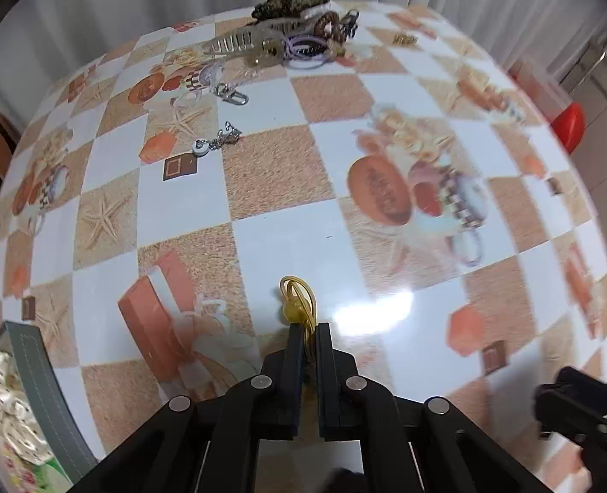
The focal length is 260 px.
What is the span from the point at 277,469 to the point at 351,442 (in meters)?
0.044

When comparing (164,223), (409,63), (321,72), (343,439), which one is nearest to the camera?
(343,439)

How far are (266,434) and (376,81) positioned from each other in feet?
0.878

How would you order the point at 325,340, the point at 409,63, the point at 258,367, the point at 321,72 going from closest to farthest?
the point at 325,340
the point at 258,367
the point at 321,72
the point at 409,63

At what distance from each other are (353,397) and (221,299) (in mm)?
90

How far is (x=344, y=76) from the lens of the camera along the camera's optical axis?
20.5 centimetres

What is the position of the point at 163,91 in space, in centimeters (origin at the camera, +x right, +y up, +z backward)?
(-13.5, 15.1, -19.5)

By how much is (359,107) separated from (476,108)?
145 millimetres

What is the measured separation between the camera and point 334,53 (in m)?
0.208

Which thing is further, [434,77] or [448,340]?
[434,77]

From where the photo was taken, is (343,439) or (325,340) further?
(325,340)

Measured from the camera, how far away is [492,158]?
184 mm

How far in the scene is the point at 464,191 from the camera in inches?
6.59

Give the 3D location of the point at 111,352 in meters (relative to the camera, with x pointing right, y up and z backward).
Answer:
(-0.119, -0.062, -0.120)

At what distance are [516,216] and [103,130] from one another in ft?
1.234

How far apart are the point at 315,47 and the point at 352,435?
296mm

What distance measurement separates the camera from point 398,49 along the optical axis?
23.8 cm

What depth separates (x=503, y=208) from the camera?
0.166 metres

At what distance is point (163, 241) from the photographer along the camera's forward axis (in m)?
0.145

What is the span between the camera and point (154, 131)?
0.176 metres

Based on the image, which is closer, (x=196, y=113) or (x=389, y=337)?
(x=389, y=337)

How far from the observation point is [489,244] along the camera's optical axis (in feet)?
0.506

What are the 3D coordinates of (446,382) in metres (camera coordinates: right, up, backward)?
(0.084, -0.079, -0.123)
